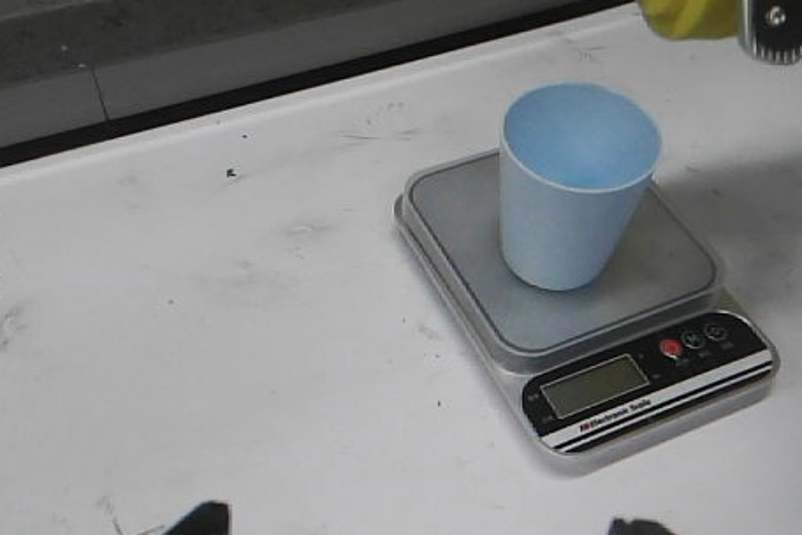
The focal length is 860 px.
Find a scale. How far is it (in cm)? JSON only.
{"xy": [619, 363], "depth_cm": 44.8}
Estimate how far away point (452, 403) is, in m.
0.455
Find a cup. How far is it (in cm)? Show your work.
Pixel: (581, 146)
Opposite edges: (580, 83), (580, 285)
Span in pixels = 285 − 83 = 202 px
Physical span ≈ 9.9 cm
Distance = focal length × physical span / span in pixels = 860 × 9.9 / 202 = 42.1 cm
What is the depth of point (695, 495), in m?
0.430
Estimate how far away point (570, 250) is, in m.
0.421
